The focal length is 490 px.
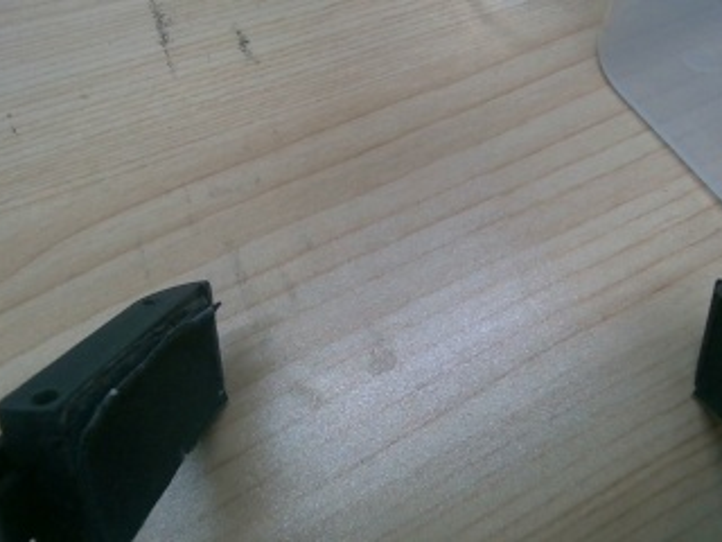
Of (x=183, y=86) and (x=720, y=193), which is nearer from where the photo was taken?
(x=720, y=193)

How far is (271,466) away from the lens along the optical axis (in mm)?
95

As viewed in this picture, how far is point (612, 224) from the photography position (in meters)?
0.110

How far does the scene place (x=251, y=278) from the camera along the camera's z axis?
11.2cm

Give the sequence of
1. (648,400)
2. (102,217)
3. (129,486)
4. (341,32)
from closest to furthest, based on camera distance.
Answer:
(129,486) → (648,400) → (102,217) → (341,32)

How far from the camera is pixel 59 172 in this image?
0.424 ft

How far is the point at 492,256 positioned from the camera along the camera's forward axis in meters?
0.109

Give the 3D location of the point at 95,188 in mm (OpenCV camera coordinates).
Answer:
(-65, -20, 126)

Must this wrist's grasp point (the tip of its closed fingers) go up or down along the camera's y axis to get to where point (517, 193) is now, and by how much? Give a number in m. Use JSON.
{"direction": "up", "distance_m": 0.026}

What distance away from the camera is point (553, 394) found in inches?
3.76

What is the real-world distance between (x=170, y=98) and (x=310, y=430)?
3.82 inches

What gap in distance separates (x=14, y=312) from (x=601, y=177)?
5.45 inches

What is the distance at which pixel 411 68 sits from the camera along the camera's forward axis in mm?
136

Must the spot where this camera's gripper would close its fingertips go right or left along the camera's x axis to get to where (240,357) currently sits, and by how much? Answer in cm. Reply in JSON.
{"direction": "left", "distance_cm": 4.5}

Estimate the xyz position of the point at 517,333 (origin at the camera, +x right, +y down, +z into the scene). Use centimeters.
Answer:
(3.3, 1.3, 10.1)

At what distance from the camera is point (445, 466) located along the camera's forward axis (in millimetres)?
92

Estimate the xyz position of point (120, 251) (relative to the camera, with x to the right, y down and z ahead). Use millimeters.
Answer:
(-55, -4, 118)

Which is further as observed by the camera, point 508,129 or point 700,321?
point 508,129

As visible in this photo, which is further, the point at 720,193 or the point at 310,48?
the point at 310,48

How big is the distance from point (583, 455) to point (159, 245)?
0.334 ft

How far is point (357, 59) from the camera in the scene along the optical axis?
139mm

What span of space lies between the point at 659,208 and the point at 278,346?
0.094 meters

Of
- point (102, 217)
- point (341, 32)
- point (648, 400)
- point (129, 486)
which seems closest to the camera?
point (129, 486)

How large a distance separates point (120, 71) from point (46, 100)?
0.021 meters

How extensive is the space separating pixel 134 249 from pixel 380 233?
0.057m

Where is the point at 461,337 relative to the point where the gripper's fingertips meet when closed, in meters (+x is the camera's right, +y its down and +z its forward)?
(0.001, 0.007, -0.010)

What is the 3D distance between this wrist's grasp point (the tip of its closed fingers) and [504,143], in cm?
4.5
